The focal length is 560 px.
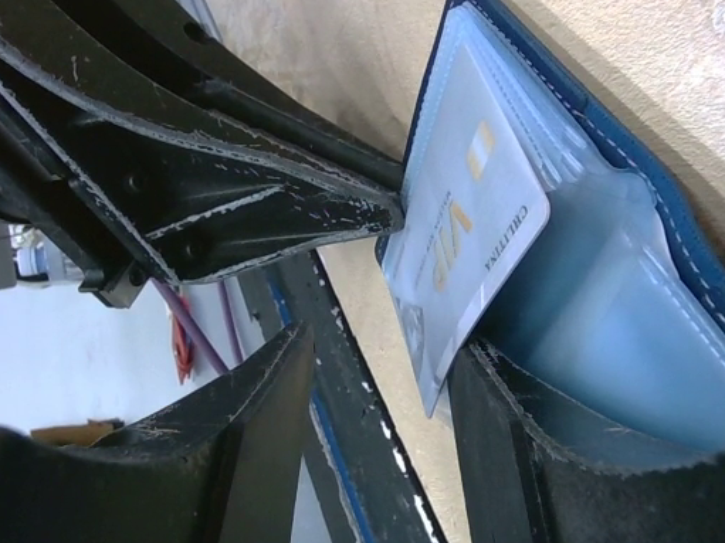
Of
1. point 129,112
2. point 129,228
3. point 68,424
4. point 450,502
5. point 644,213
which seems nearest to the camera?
point 644,213

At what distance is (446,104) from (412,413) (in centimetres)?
11.7

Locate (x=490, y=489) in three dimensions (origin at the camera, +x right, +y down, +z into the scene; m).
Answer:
(0.021, 0.036, 0.091)

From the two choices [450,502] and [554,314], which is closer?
[554,314]

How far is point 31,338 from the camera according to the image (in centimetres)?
265.4

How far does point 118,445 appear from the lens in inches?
2.71

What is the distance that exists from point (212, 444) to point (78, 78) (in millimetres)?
107

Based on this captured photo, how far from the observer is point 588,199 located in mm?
98

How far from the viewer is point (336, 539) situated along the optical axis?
11.19 inches

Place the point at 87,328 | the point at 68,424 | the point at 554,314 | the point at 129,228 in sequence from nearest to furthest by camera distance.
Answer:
the point at 554,314, the point at 129,228, the point at 68,424, the point at 87,328

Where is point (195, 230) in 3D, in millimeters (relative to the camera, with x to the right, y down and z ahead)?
(-52, -13, 176)

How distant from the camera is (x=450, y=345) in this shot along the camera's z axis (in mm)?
137

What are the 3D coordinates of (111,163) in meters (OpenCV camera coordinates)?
(-0.069, -0.030, 0.155)

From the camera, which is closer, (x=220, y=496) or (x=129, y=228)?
(x=220, y=496)

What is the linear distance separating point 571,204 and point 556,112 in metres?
0.018

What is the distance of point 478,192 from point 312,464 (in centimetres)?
22.8

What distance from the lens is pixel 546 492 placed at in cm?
6.0

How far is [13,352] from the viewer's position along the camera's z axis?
102.23 inches

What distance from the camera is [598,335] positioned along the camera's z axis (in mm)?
103

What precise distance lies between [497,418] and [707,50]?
6.9 centimetres

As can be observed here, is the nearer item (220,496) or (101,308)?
(220,496)

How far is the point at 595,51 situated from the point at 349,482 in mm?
218

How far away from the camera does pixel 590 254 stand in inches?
4.02
